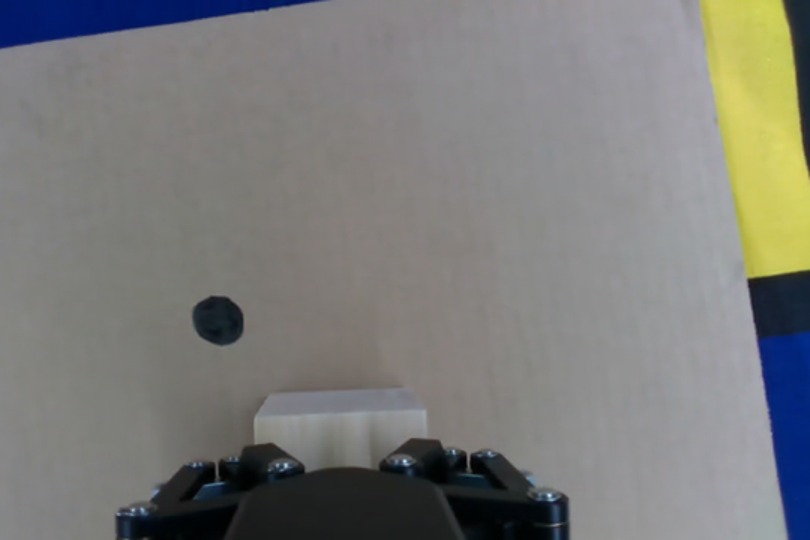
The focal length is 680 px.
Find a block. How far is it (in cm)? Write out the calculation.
Pixel: (338, 428)
Edges: (255, 432), (426, 426)
Span in pixels = sqrt((426 - 255)**2 + (432 - 426)**2) = 171 px
Actual span ~ 5.3 cm
Depth = focal length * actual span / span in pixels = 680 * 5.3 / 171 = 21.1 cm
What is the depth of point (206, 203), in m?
0.297
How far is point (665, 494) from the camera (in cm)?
29.1
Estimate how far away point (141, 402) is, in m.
0.293
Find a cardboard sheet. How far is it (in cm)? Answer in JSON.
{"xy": [419, 171], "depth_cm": 29.7}
